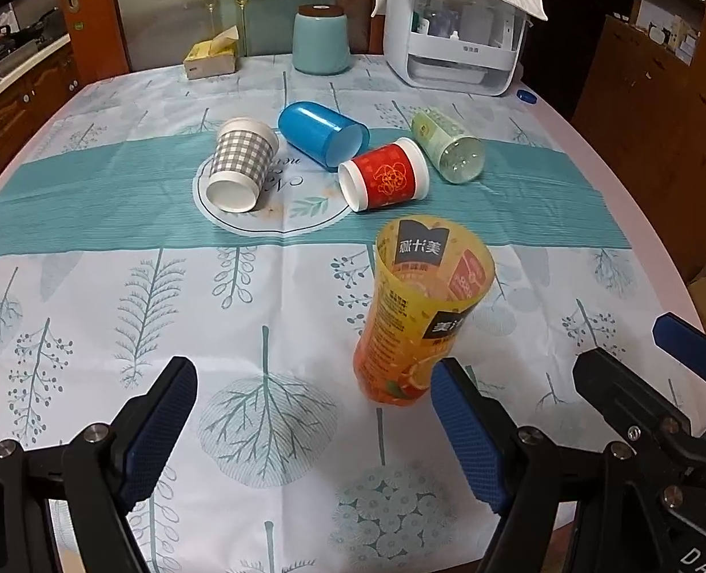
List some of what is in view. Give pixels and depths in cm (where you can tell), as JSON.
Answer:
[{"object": "teal canister", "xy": [320, 40], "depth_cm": 52.6}, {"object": "orange juice-label cup", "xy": [426, 312], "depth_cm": 16.1}, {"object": "tissue box", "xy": [215, 60], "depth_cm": 54.2}, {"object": "clear green cup", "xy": [449, 146]}, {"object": "blue bottle cap", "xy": [527, 96], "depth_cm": 63.9}, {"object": "red cup", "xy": [386, 175], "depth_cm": 32.9}]

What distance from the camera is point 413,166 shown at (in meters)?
0.331

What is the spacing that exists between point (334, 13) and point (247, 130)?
384mm

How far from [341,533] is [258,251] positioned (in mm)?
252

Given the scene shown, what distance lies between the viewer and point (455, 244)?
0.197 meters

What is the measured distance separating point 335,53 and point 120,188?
45.5 centimetres

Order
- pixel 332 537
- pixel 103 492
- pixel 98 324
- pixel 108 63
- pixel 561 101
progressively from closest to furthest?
pixel 103 492 < pixel 332 537 < pixel 98 324 < pixel 108 63 < pixel 561 101

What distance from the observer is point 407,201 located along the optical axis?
0.384 meters

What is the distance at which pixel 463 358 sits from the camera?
27.9 centimetres

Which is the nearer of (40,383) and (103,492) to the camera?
(103,492)

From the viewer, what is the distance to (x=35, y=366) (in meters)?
0.216

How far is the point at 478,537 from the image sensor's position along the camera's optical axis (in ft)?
0.637

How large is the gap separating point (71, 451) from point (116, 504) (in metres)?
0.020

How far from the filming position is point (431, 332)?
0.571ft

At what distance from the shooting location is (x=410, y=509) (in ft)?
0.678

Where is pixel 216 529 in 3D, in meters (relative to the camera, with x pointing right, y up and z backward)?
(-0.085, -0.166, -0.182)

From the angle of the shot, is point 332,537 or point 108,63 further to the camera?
point 108,63

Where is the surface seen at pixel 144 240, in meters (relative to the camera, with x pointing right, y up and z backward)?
(-0.214, 0.047, -0.315)
